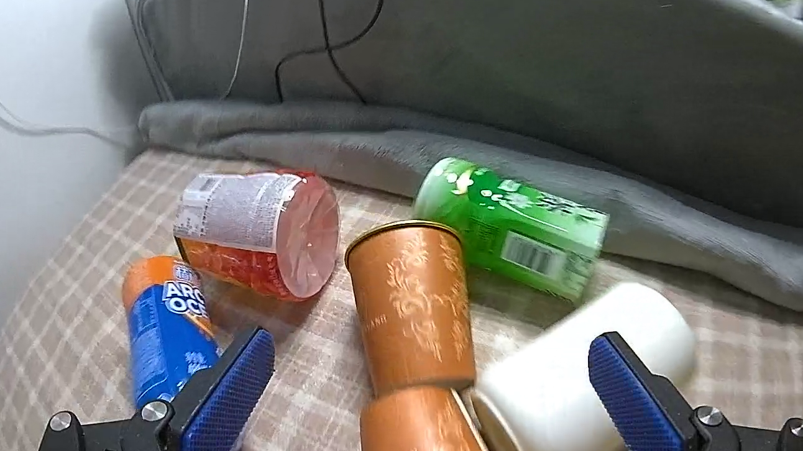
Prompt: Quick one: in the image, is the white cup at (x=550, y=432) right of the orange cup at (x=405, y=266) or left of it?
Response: Right.

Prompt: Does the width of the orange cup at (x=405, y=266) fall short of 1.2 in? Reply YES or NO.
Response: NO.

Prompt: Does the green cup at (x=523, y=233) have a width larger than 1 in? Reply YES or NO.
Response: YES.

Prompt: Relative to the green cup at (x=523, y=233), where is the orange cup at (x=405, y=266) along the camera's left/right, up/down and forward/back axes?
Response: Left by 2.7 in / down by 0.6 in / back by 1.0 in.

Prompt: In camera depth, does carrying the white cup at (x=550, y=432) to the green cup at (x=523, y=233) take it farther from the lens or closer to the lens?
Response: Farther.

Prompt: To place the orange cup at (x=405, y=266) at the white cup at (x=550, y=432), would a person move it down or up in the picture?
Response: Down.

